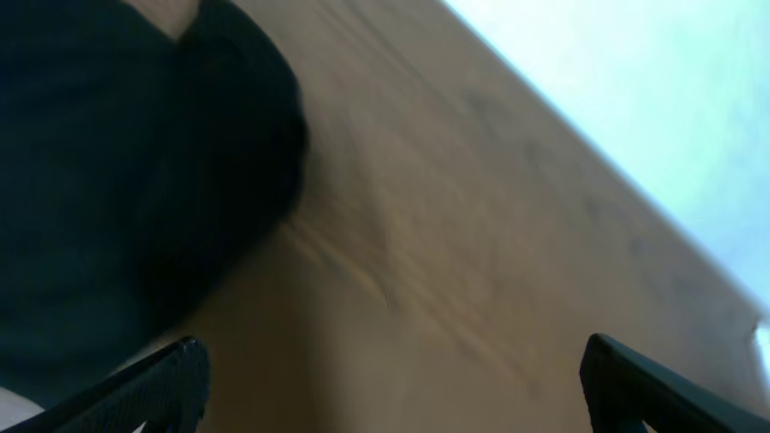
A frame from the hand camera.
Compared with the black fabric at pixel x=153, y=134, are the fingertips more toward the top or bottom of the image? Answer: bottom
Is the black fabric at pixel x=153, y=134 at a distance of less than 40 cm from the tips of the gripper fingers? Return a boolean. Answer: true
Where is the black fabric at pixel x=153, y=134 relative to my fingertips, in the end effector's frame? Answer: left by 12.2 cm; up by 2.2 cm; forward by 13.0 cm
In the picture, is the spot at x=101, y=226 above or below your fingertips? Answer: above
